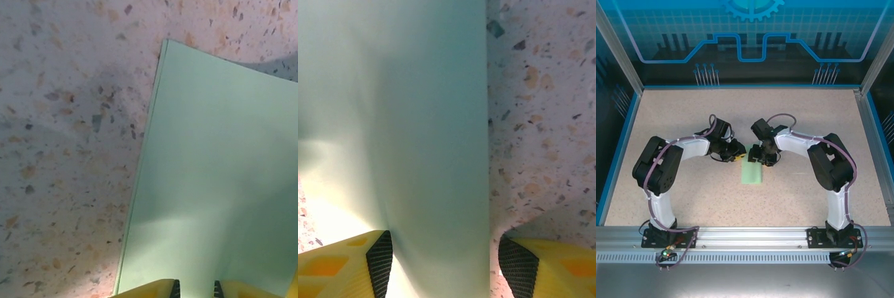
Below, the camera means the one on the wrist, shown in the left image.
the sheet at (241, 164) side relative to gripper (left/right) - right
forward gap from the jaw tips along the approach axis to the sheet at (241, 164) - 36 mm
